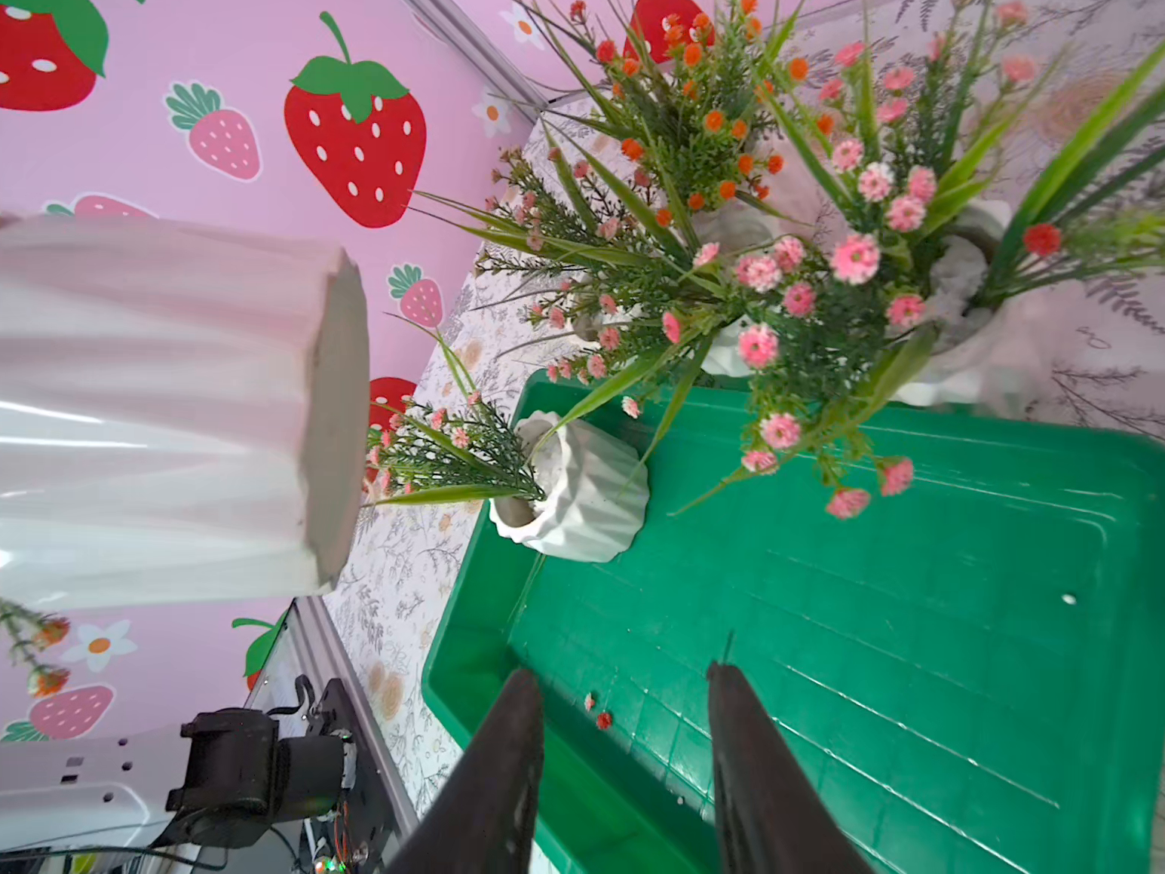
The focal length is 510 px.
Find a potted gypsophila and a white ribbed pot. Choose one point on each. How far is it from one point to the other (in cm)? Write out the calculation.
Potted gypsophila: at (556, 476), depth ≈ 35.1 cm
White ribbed pot: at (587, 520), depth ≈ 33.4 cm
Gap in the image plane ≈ 3.4 cm
Depth gap = 35.1 − 33.4 = 1.7 cm
Distance = √(gap in the image plane² + depth gap²) = √(3.4² + 1.7²) = 3.8 cm
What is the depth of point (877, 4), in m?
0.391
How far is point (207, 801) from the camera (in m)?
0.388
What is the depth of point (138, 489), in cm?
9.1
